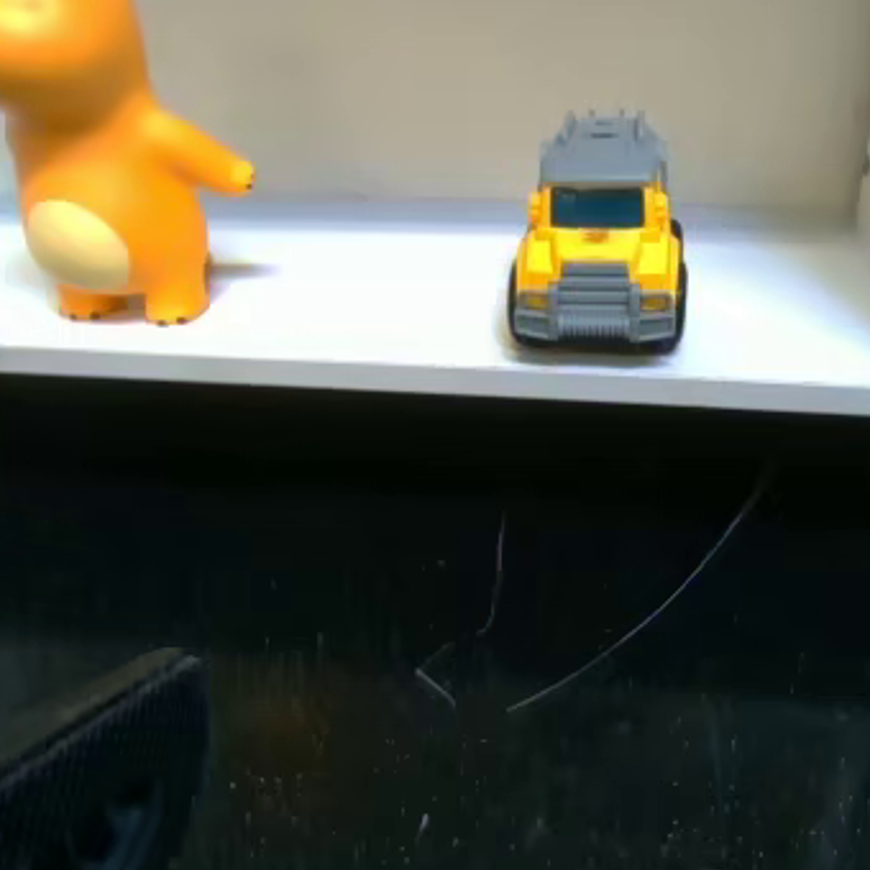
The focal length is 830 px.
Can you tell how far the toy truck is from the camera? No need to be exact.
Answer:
0.27 m.
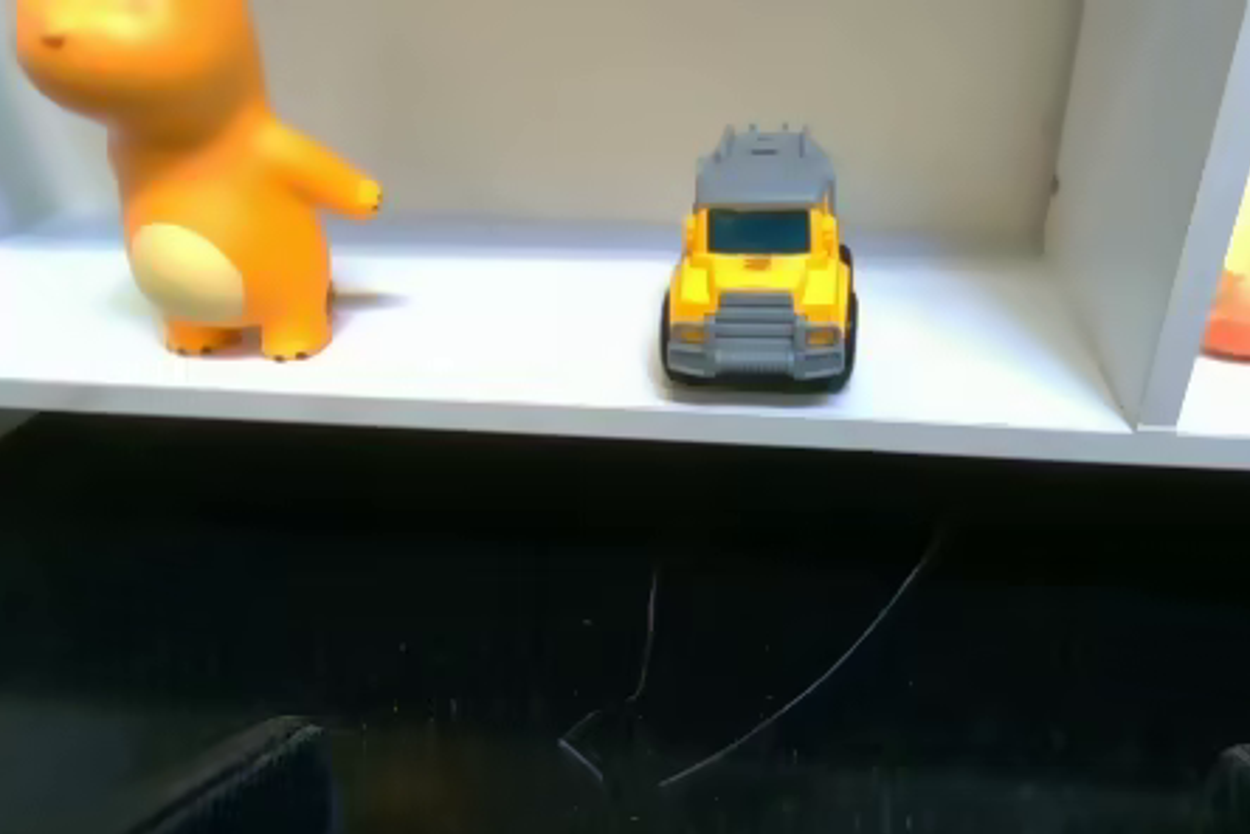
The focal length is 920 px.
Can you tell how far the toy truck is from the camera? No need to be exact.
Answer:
0.27 m.
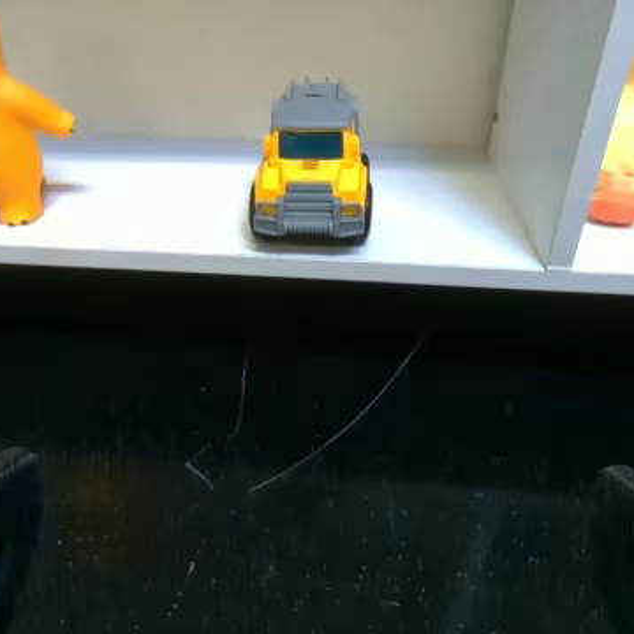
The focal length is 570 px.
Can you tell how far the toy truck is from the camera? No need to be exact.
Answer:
0.27 m.
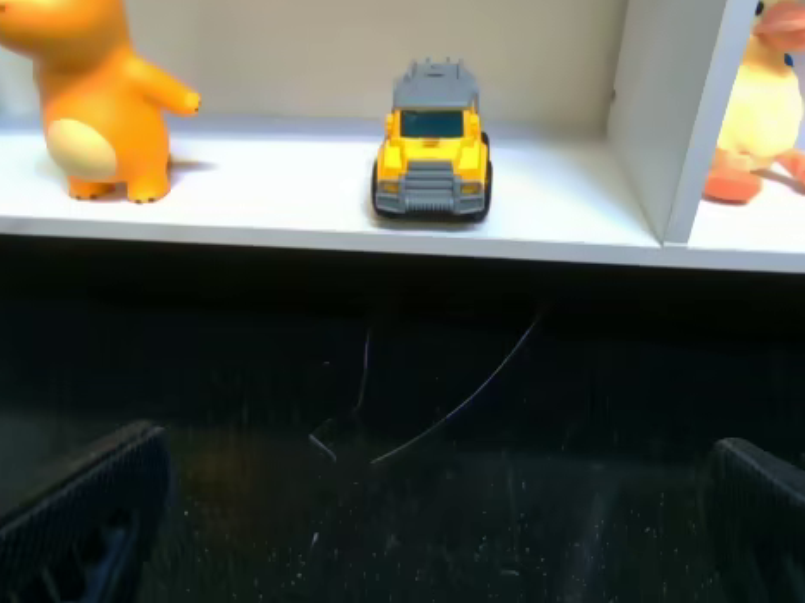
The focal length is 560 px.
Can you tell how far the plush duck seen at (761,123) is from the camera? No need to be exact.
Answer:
0.32 m.
